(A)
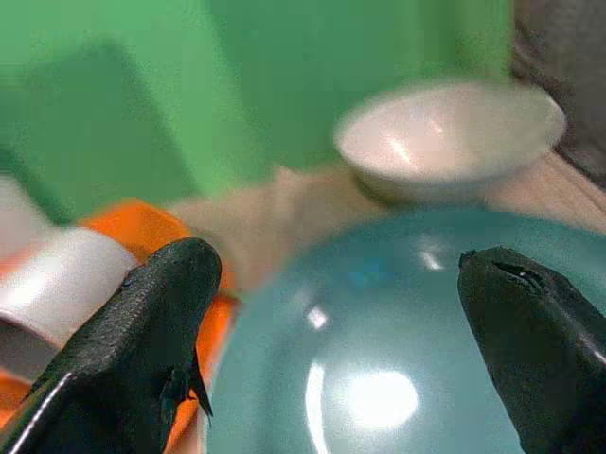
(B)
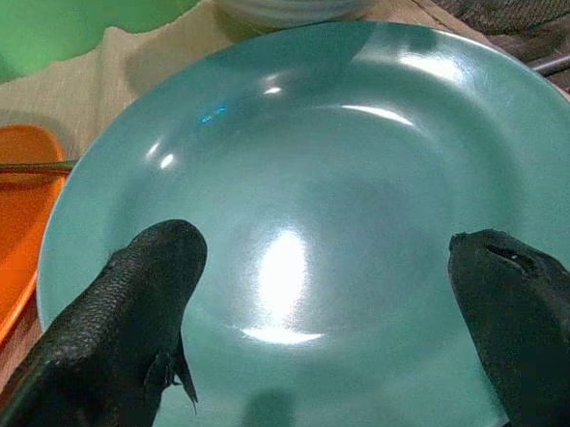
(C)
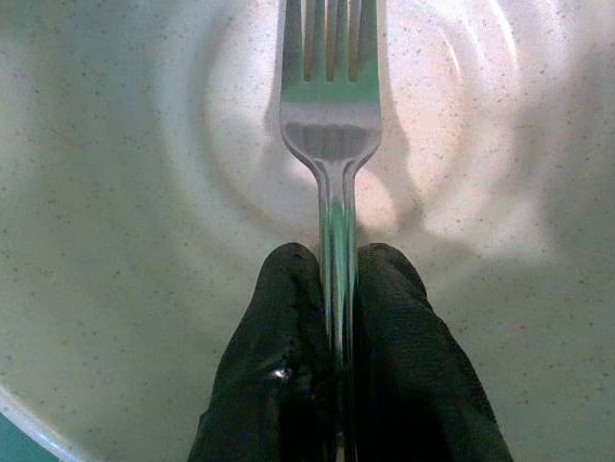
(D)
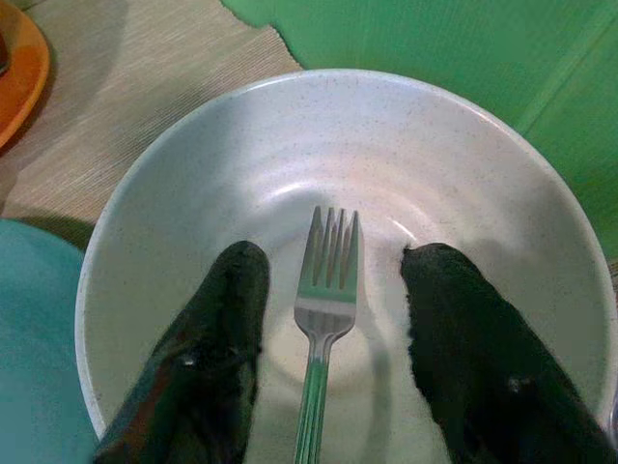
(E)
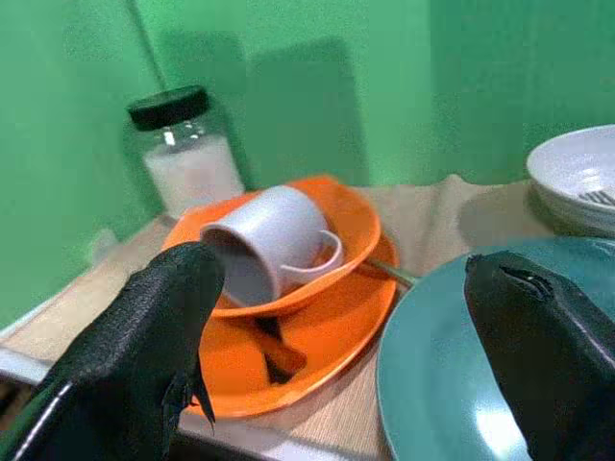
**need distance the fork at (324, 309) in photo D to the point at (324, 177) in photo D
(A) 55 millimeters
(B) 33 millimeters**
(A) 55 millimeters

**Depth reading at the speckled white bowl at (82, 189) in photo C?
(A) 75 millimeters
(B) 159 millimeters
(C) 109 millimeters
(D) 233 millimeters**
(C) 109 millimeters

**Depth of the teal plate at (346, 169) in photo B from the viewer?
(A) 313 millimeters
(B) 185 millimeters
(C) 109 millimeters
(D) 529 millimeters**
(B) 185 millimeters

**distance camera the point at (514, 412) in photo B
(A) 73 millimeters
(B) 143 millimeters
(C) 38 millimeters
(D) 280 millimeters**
(A) 73 millimeters

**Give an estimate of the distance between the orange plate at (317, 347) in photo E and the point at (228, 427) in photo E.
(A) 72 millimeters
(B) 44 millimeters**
(A) 72 millimeters

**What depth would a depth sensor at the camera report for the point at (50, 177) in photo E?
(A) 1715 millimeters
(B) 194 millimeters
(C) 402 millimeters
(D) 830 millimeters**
(C) 402 millimeters

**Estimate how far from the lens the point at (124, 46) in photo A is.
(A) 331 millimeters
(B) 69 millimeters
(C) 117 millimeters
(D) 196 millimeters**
(A) 331 millimeters

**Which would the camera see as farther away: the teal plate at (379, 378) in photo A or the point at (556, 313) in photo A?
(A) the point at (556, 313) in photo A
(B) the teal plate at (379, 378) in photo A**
(B) the teal plate at (379, 378) in photo A

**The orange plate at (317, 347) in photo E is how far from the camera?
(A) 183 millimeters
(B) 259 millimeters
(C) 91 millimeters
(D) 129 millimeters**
(B) 259 millimeters

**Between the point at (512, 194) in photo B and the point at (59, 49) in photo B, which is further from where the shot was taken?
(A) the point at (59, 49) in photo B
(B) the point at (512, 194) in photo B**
(A) the point at (59, 49) in photo B

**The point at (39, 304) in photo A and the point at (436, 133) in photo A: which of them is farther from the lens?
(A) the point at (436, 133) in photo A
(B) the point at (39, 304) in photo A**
(A) the point at (436, 133) in photo A

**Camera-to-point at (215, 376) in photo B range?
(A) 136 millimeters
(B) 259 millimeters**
(A) 136 millimeters

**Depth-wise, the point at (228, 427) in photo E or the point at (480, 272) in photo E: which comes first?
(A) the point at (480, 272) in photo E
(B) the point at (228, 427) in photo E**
(A) the point at (480, 272) in photo E

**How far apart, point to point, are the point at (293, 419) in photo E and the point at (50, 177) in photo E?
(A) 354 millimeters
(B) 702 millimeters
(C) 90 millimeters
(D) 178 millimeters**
(A) 354 millimeters

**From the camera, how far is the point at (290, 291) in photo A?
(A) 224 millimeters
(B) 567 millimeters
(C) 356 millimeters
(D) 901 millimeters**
(A) 224 millimeters

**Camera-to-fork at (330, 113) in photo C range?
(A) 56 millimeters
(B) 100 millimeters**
(B) 100 millimeters

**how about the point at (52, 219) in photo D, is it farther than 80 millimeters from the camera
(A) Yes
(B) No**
(A) Yes

